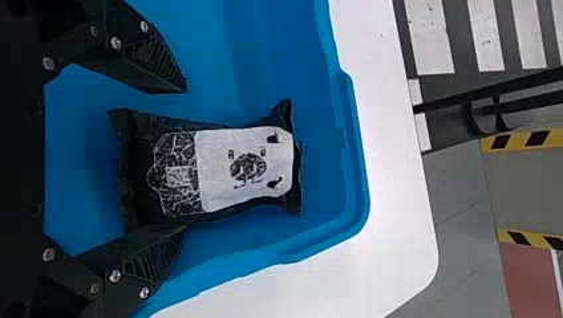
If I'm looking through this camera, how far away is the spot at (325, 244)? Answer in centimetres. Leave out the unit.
19.3
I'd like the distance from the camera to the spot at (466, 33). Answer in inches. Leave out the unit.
76.9
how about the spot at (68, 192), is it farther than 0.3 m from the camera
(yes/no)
No
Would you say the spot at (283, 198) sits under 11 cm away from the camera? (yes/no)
No
